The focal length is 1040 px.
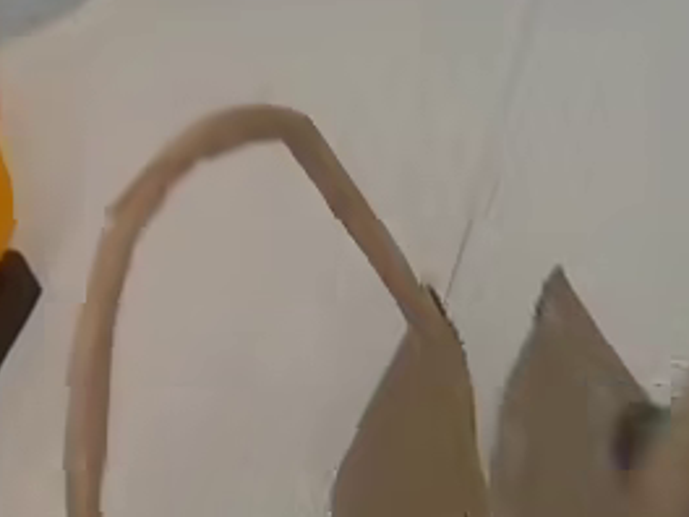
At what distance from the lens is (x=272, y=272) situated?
38.3 cm

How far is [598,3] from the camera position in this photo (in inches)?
18.32

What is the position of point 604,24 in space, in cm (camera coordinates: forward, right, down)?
(45.3, 10.4, -9.4)

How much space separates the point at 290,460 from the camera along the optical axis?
319 mm

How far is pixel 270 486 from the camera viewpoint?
0.313 meters

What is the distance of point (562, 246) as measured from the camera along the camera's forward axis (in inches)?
14.31

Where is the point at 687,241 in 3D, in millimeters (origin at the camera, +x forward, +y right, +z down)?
(353, 108, -4)

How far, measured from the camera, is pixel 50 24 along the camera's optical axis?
57.0 centimetres

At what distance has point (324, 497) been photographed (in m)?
0.306

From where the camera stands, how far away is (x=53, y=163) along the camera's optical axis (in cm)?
46.6

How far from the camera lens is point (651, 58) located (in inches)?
16.94
